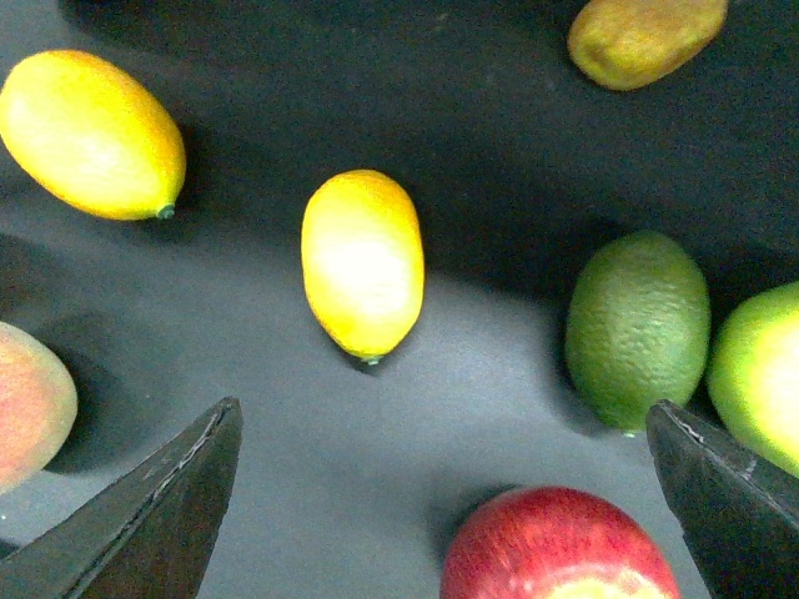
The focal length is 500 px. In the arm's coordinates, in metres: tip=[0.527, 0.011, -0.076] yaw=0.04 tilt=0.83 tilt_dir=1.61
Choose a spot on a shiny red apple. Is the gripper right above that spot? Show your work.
Shiny red apple: pixel (554, 549)
Where the gripper would land: (412, 443)
Offset right in the image ≈ 0.047 m
Offset up in the image ≈ -0.036 m
Image right, in the arm's axes = (cos(yaw), sin(yaw)) = (cos(0.04), sin(0.04)) = (0.999, 0.040)
Image up, in the arm's axes = (-sin(yaw), cos(yaw)) = (-0.040, 0.999)
Move = offset right × image right + offset up × image up = 0.047 × (0.999, 0.040) + (-0.036) × (-0.040, 0.999) = (0.048, -0.034) m
Goal = tip + move = (0.527, 0.011) + (0.048, -0.034) = (0.575, -0.023) m
Distance to move = √(0.048² + (-0.034)²) = 0.059 m
Lined up (within 0.02 m)? 0.059 ≥ 0.02, so no
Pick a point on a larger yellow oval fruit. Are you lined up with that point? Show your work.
Larger yellow oval fruit: pixel (90, 132)
Where the gripper would land: (412, 443)
Offset right in the image ≈ -0.138 m
Offset up in the image ≈ 0.122 m
Image right, in the arm's axes = (cos(yaw), sin(yaw)) = (cos(0.04), sin(0.04)) = (0.999, 0.040)
Image up, in the arm's axes = (-sin(yaw), cos(yaw)) = (-0.040, 0.999)
Move = offset right × image right + offset up × image up = -0.138 × (0.999, 0.040) + 0.122 × (-0.040, 0.999) = (-0.143, 0.116) m
Goal = tip + move = (0.527, 0.011) + (-0.143, 0.116) = (0.384, 0.127) m
Distance to move = √((-0.143)² + 0.116²) = 0.184 m
Lined up (within 0.02 m)? 0.184 ≥ 0.02, so no
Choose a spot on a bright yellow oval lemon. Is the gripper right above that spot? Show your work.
Bright yellow oval lemon: pixel (362, 262)
Where the gripper would land: (412, 443)
Offset right in the image ≈ -0.023 m
Offset up in the image ≈ 0.070 m
Image right, in the arm's axes = (cos(yaw), sin(yaw)) = (cos(0.04), sin(0.04)) = (0.999, 0.040)
Image up, in the arm's axes = (-sin(yaw), cos(yaw)) = (-0.040, 0.999)
Move = offset right × image right + offset up × image up = -0.023 × (0.999, 0.040) + 0.070 × (-0.040, 0.999) = (-0.026, 0.069) m
Goal = tip + move = (0.527, 0.011) + (-0.026, 0.069) = (0.501, 0.080) m
Distance to move = √((-0.026)² + 0.069²) = 0.074 m
Lined up (within 0.02 m)? 0.074 ≥ 0.02, so no
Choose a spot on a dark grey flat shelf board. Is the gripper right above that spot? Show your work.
Dark grey flat shelf board: pixel (476, 125)
Where the gripper would land: (412, 443)
Offset right in the image ≈ 0.033 m
Offset up in the image ≈ 0.166 m
Image right, in the arm's axes = (cos(yaw), sin(yaw)) = (cos(0.04), sin(0.04)) = (0.999, 0.040)
Image up, in the arm's axes = (-sin(yaw), cos(yaw)) = (-0.040, 0.999)
Move = offset right × image right + offset up × image up = 0.033 × (0.999, 0.040) + 0.166 × (-0.040, 0.999) = (0.026, 0.167) m
Goal = tip + move = (0.527, 0.011) + (0.026, 0.167) = (0.553, 0.178) m
Distance to move = √(0.026² + 0.167²) = 0.169 m
Lined up (within 0.02 m)? 0.169 ≥ 0.02, so no
